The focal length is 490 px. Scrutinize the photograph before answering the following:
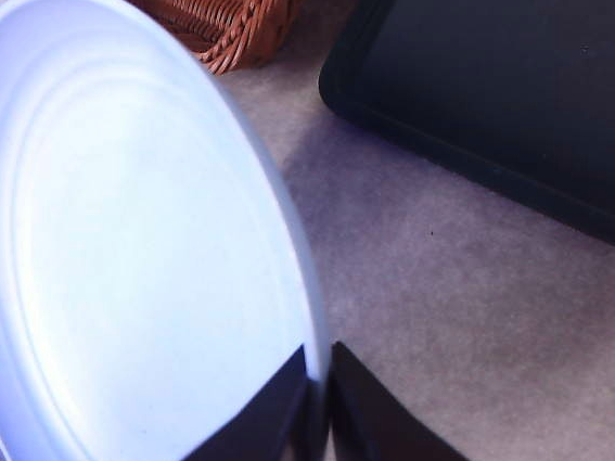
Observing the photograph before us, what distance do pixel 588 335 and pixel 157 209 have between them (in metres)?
0.196

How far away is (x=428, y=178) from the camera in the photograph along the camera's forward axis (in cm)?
27.2

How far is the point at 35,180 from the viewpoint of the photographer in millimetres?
198

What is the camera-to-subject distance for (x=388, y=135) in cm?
28.5

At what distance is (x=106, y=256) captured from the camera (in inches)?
7.19

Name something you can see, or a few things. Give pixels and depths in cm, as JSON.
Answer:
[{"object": "light-blue plate", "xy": [127, 251], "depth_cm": 17.6}]

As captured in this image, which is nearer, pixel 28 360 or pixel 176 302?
pixel 176 302

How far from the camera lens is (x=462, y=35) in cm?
27.7

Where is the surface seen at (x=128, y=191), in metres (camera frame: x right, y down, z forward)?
(-0.061, -0.013, 0.169)

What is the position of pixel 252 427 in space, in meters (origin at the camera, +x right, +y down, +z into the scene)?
(-0.009, 0.032, 0.080)

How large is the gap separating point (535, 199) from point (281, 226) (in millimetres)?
186

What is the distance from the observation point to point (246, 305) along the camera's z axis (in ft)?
0.473

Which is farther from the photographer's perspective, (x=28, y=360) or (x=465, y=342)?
(x=465, y=342)

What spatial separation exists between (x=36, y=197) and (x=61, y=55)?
0.066 meters

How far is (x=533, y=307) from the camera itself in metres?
0.235

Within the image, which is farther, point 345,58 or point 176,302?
point 345,58

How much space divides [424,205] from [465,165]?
0.030 m

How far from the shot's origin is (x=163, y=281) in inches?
6.55
